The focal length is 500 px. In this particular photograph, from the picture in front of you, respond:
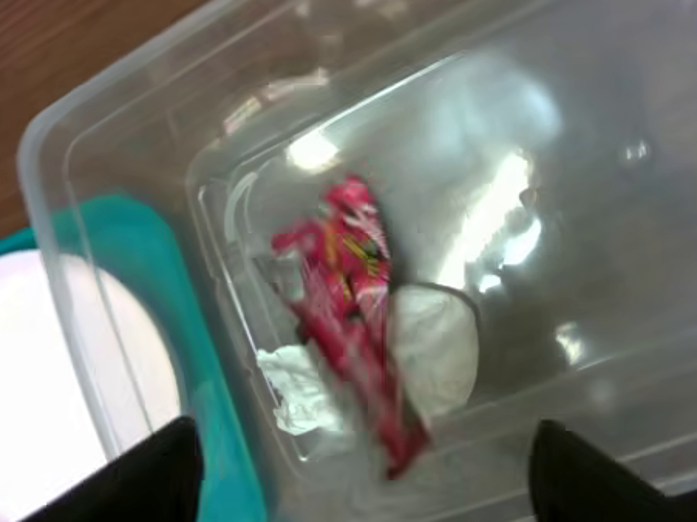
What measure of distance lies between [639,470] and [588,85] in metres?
0.177

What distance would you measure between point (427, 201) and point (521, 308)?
0.068 meters

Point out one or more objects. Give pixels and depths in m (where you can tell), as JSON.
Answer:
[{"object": "tissue", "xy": [292, 394], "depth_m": 0.234}, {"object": "red-and-white wrapper", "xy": [345, 317], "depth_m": 0.233}, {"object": "clear tub", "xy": [91, 110]}]

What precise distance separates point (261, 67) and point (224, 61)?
0.073 feet

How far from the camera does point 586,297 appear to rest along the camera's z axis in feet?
0.741

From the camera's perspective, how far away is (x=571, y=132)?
22.9 cm

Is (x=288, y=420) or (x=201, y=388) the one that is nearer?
(x=288, y=420)

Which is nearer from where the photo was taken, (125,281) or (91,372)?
(91,372)

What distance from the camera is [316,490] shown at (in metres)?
0.261

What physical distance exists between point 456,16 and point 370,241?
115 millimetres

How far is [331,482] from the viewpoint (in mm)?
259

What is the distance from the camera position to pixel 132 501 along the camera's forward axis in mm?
69

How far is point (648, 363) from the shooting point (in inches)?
8.64

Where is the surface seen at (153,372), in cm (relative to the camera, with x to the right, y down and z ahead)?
(-10.3, 5.9, 26.8)

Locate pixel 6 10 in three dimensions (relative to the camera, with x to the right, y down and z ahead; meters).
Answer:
(-0.222, -0.164, 0.330)

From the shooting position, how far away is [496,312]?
0.236 metres

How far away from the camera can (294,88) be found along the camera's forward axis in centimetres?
24.8

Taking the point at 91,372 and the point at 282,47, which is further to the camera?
the point at 282,47
